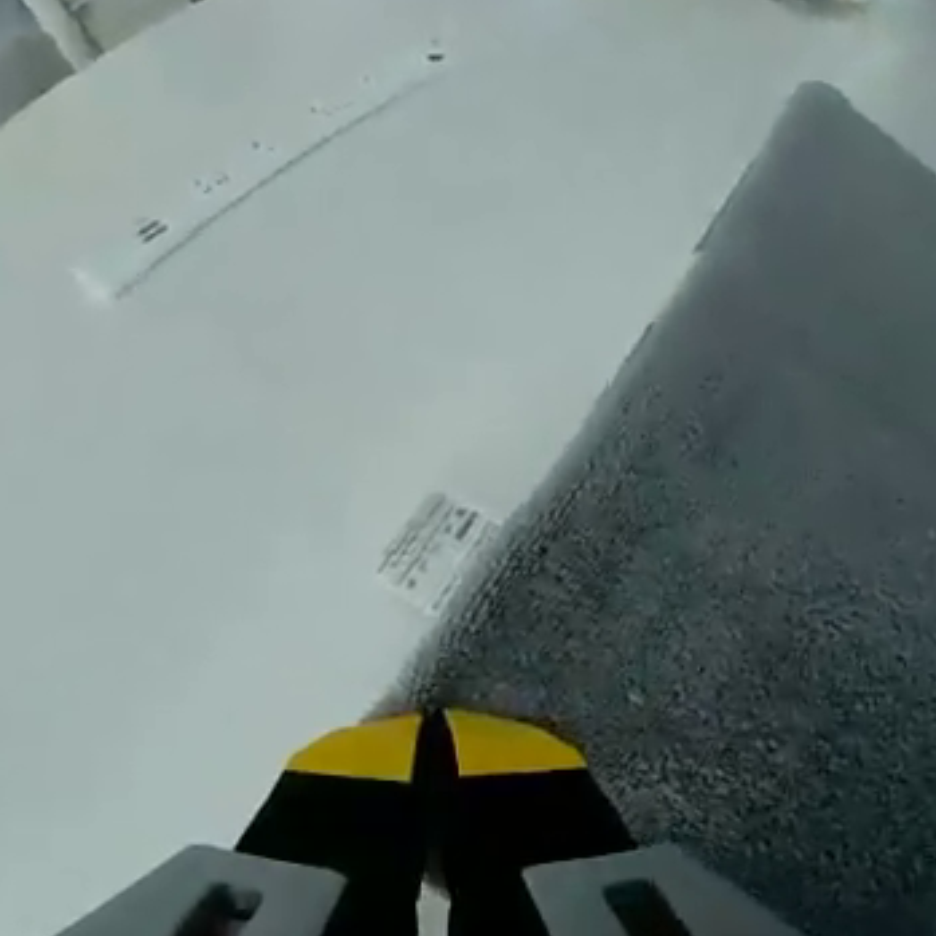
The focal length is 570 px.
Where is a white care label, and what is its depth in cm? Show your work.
Pixel: (435, 553)
Edge pixels: (401, 596), (469, 507)
Size in the image = sqrt((469 - 401)**2 + (596 - 507)**2) = 112 px
Real size ~ 3.0 cm
Depth = focal length * real size / size in the image = 570 * 3.0 / 112 = 15.3 cm
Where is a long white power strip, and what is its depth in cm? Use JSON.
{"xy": [132, 248], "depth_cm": 23.6}
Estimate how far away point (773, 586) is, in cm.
11.7
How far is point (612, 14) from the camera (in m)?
0.321
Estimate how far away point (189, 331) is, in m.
0.199
